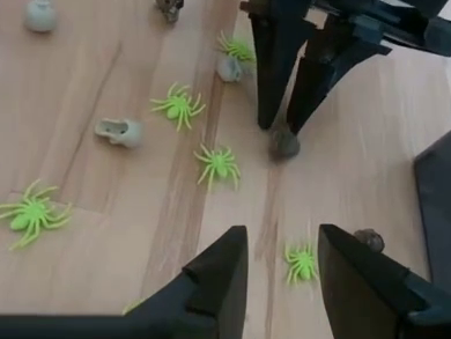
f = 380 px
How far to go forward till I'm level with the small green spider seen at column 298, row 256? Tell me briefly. Roughly 9.8 cm.
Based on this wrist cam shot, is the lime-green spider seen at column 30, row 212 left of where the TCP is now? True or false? true
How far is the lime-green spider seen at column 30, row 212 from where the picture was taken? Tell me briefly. Estimated at 17.3 cm.
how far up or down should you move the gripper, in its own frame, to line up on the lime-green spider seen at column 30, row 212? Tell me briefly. The gripper should go 2.2 cm down.
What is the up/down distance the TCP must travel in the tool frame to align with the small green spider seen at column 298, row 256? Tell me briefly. Looks like 6.9 cm down.
